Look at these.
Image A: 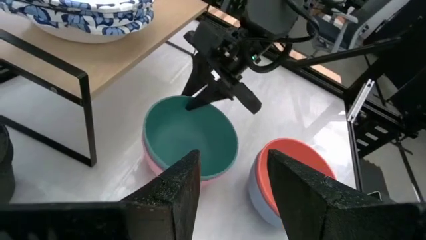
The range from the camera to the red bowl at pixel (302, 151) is 39.1 centimeters.
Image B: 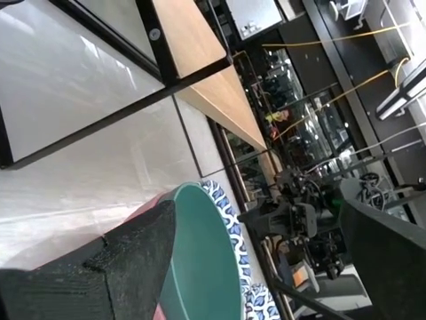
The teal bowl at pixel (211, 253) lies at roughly 29.5 centimeters from the camera.
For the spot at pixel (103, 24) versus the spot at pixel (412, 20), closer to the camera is the spot at pixel (103, 24).
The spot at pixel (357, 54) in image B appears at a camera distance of 317.7 centimeters.
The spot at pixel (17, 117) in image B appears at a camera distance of 23.8 centimeters.
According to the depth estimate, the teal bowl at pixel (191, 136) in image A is 37.0 centimeters from the camera.
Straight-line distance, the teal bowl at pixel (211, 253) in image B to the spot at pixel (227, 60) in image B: 20.0 centimeters.
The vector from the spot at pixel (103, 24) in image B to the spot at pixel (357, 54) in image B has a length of 344.8 centimeters.
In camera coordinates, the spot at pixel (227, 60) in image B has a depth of 16.8 centimeters.
